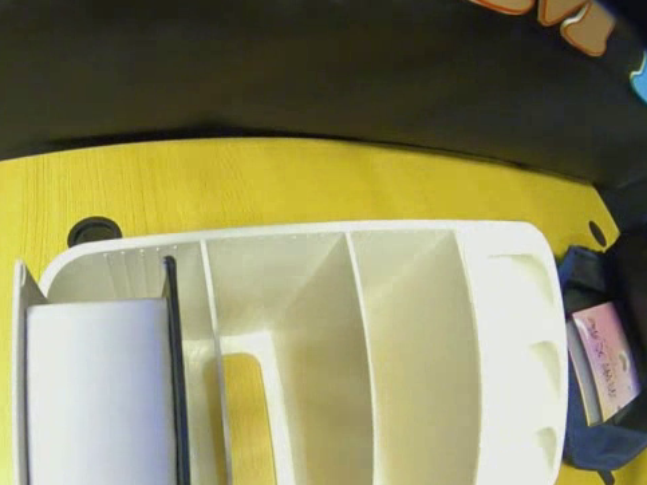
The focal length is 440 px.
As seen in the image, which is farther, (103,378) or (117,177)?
(117,177)

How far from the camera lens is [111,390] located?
0.286 feet

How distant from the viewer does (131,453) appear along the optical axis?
8.1cm

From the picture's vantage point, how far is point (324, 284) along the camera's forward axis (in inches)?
10.73

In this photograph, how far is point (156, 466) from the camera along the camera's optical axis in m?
0.082

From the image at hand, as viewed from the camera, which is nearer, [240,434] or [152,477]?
[152,477]

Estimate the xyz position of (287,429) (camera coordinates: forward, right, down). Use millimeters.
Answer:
(344, -22, 181)

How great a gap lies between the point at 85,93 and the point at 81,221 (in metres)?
0.142

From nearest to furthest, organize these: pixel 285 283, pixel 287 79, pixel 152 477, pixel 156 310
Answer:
pixel 152 477 → pixel 156 310 → pixel 285 283 → pixel 287 79

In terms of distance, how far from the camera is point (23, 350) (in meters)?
0.082

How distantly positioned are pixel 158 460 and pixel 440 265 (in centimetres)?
24.5

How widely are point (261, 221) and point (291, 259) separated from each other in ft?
0.630

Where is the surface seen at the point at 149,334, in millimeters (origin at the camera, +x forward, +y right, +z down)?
(100, -44, 26)

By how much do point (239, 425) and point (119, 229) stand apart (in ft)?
0.760

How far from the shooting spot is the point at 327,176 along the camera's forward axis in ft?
1.678

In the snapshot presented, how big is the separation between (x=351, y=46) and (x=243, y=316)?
28.2 centimetres

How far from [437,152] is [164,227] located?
431 millimetres

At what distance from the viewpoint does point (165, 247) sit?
20.5 cm

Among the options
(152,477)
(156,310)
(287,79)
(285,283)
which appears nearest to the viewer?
(152,477)

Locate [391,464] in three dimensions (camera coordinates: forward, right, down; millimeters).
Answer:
(326, 77, 200)

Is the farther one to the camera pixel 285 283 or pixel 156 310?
pixel 285 283

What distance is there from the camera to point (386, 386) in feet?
1.143

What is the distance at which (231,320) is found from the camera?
328mm
